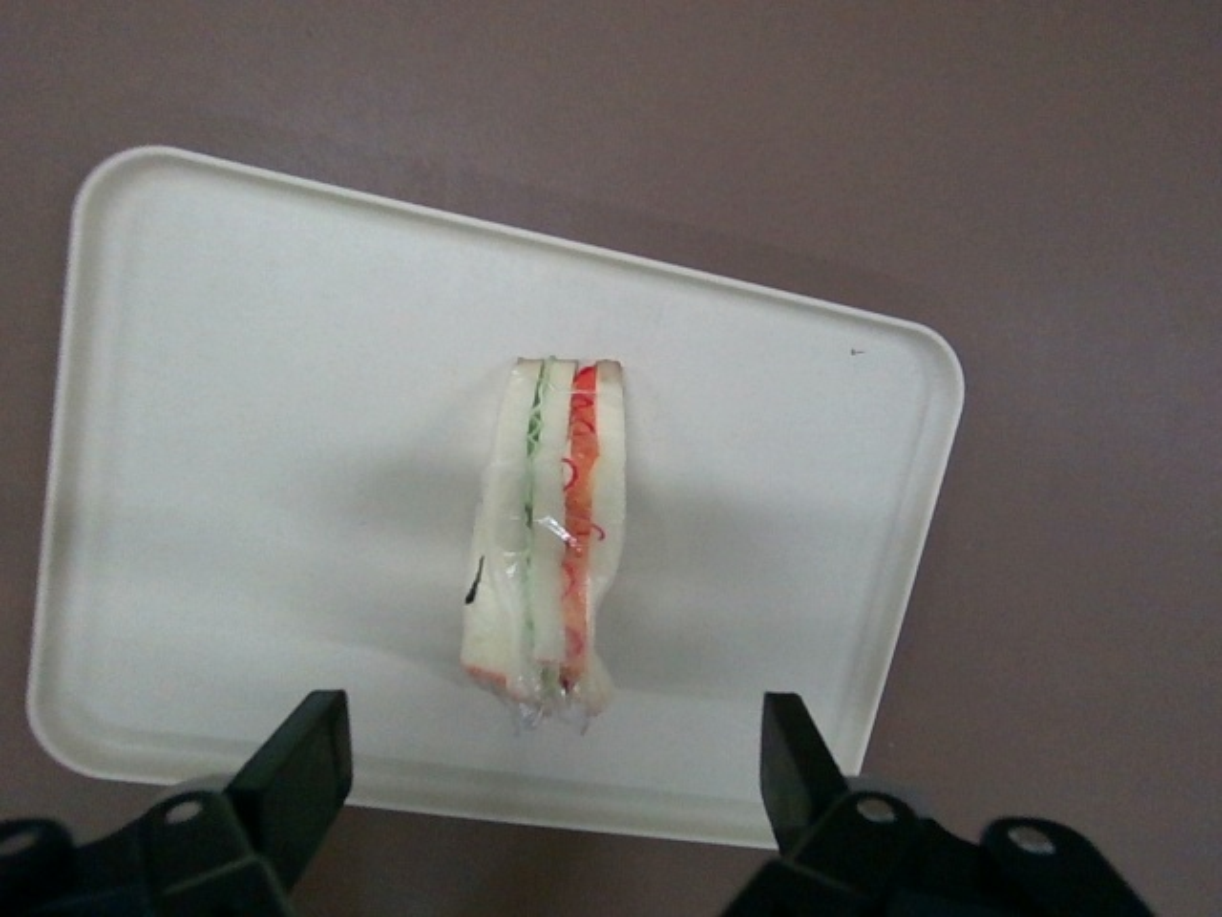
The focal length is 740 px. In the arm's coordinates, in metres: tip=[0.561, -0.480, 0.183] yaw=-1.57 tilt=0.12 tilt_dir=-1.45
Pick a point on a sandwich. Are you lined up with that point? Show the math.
Sandwich: at (548, 545)
Spot straight below the gripper: (543, 564)
Gap right in the image ≈ 0.002 m
Gap up in the image ≈ 0.007 m
Image right, in the arm's axes = (cos(yaw), sin(yaw)) = (cos(-1.57), sin(-1.57)) = (0.001, -1.000)
Image up, in the arm's axes = (-sin(yaw), cos(yaw)) = (1.000, 0.001)
Move = gap right * image right + gap up * image up = 0.002 * (0.001, -1.000) + 0.007 * (1.000, 0.001) = (0.007, -0.002) m
Target = tip + move = (0.561, -0.480) + (0.007, -0.002) = (0.568, -0.482) m
Length of the move = sqrt(0.007^2 + (-0.002)^2) = 0.007 m
Lined up (within 0.02 m)? 0.007 < 0.02, so yes
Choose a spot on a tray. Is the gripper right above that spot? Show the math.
Tray: at (249, 421)
Spot straight below the gripper: (543, 564)
Gap right in the image ≈ -0.120 m
Gap up in the image ≈ 0.050 m
Image right, in the arm's axes = (cos(yaw), sin(yaw)) = (cos(-1.57), sin(-1.57)) = (0.001, -1.000)
Image up, in the arm's axes = (-sin(yaw), cos(yaw)) = (1.000, 0.001)
Move = gap right * image right + gap up * image up = -0.120 * (0.001, -1.000) + 0.050 * (1.000, 0.001) = (0.050, 0.120) m
Target = tip + move = (0.561, -0.480) + (0.050, 0.120) = (0.611, -0.360) m
Length of the move = sqrt(0.050^2 + 0.120^2) = 0.130 m
Lined up (within 0.02 m)? 0.130 >= 0.02, so no
